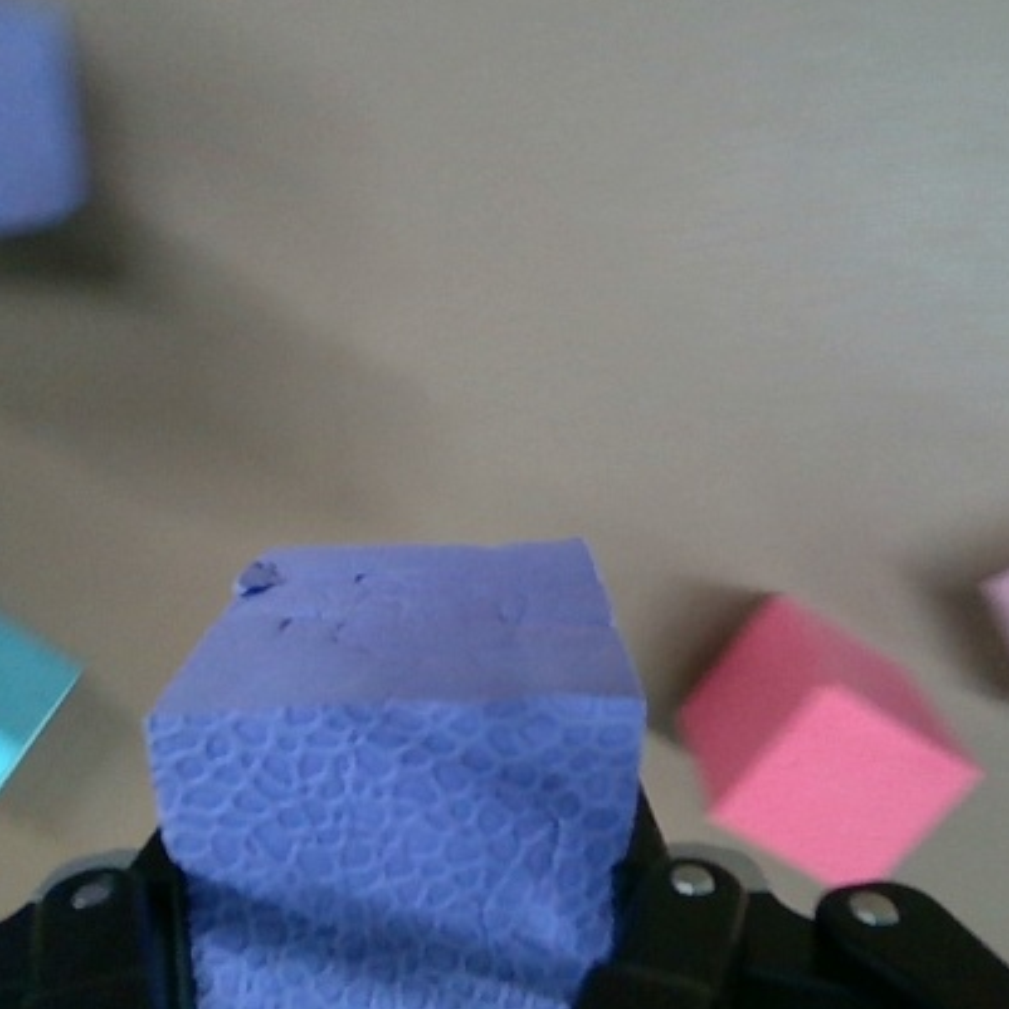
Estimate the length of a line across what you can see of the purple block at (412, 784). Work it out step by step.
Real size ≈ 5.8 cm
Endpoints: (157, 787), (638, 783)
Size in the image = √((638 − 157)² + (787 − 783)²) = 481 px
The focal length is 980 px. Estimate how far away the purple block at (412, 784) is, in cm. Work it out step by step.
Distance from the camera = focal length × real size / size in the image = 980 × 5.8 / 481 = 11.8 cm
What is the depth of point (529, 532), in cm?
34.3
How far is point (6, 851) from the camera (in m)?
0.391
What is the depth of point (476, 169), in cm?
30.5
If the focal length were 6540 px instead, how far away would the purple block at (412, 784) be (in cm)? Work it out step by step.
Distance from the camera = focal length × real size / size in the image = 6540 × 5.8 / 481 = 78.9 cm
